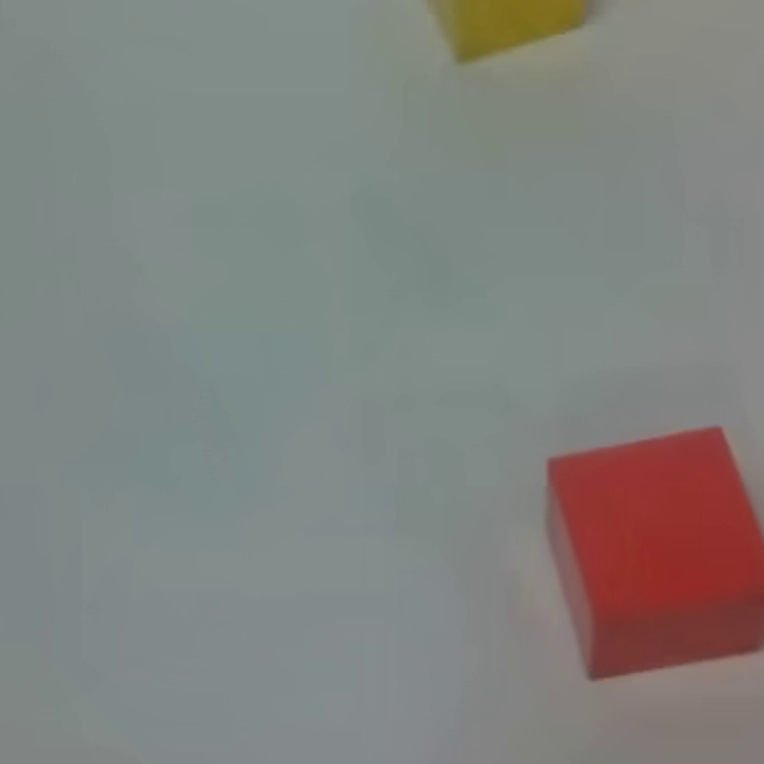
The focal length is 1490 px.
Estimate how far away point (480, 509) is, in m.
0.355
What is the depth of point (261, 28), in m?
0.460
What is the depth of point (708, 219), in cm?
39.2
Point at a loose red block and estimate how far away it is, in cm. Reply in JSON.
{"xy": [659, 549], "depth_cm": 30.8}
